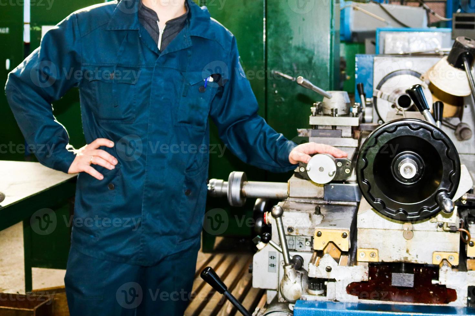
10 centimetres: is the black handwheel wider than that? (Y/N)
Y
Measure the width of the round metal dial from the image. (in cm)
Approximately 7 centimetres
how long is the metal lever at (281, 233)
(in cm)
Approximately 16 centimetres
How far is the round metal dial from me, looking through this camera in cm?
Approximately 198 centimetres
